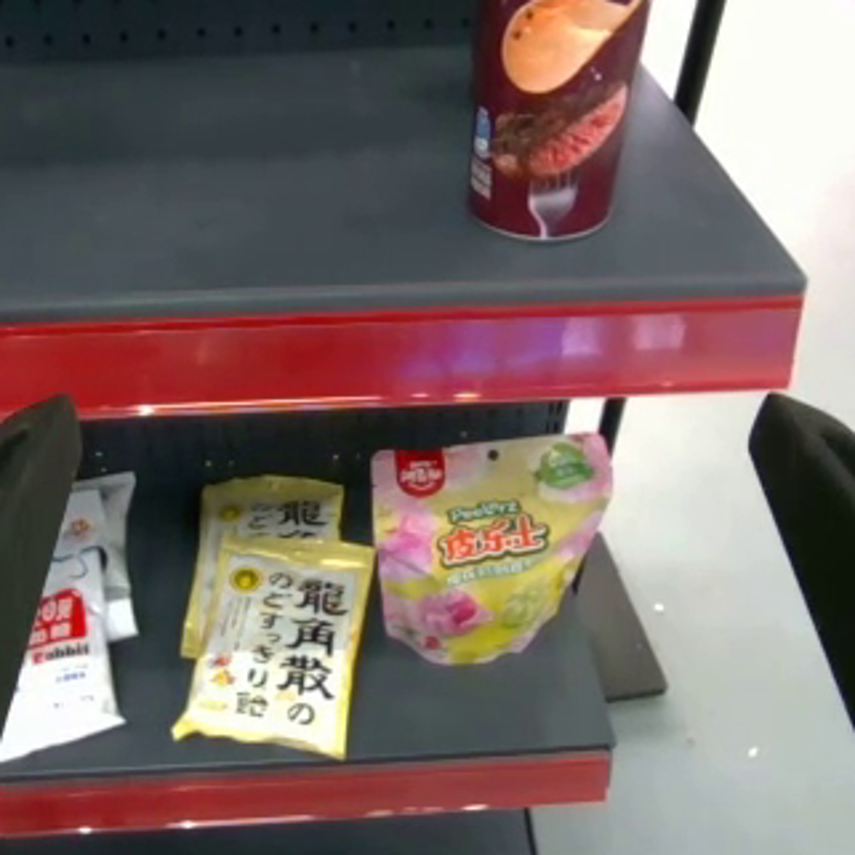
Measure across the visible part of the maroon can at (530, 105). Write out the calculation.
Real size: about 6.2 cm
Edge pixels: (476, 103), (627, 109)
Size in pixels = sqrt((627 - 476)^2 + (109 - 103)^2) = 151 px
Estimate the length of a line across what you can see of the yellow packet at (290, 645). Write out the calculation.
Real size: about 12.3 cm
Edge pixels: (210, 633), (355, 655)
Size in pixels = sqrt((355 - 210)^2 + (655 - 633)^2) = 147 px
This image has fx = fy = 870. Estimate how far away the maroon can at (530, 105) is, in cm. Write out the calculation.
Depth = focal length * real size / size in pixels = 870 * 6.2 / 151 = 35.7 cm
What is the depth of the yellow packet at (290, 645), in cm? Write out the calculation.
Depth = focal length * real size / size in pixels = 870 * 12.3 / 147 = 72.8 cm
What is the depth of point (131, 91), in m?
0.535
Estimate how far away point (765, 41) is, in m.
2.903
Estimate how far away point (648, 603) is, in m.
1.452
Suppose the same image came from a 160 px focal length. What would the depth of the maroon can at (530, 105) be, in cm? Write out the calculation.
Depth = focal length * real size / size in pixels = 160 * 6.2 / 151 = 6.6 cm
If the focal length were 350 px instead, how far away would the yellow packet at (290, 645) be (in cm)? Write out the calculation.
Depth = focal length * real size / size in pixels = 350 * 12.3 / 147 = 29.3 cm
